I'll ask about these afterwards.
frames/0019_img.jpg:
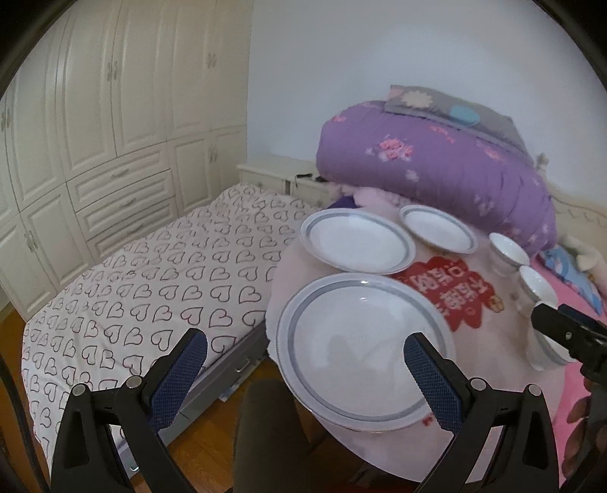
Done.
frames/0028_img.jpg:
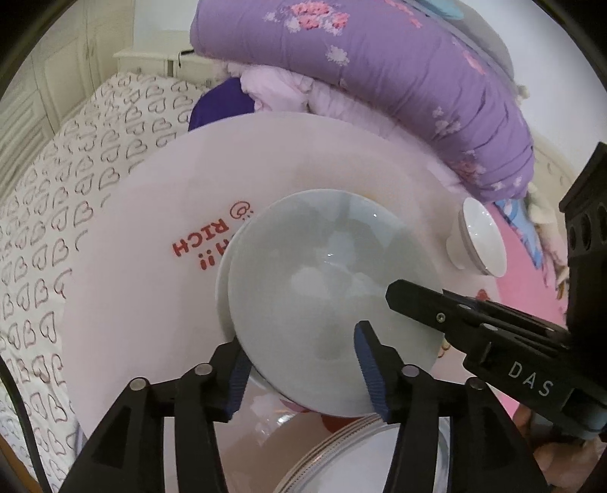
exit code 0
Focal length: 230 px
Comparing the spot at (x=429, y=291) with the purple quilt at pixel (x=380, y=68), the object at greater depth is the purple quilt at pixel (x=380, y=68).
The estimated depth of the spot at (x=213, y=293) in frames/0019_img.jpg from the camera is 84.1 cm.
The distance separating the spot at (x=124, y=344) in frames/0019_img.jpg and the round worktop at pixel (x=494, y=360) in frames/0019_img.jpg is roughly 94.0 cm.
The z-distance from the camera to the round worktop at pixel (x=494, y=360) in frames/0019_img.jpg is 21.3 cm.
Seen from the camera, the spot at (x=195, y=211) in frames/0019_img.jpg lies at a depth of 133.7 cm.
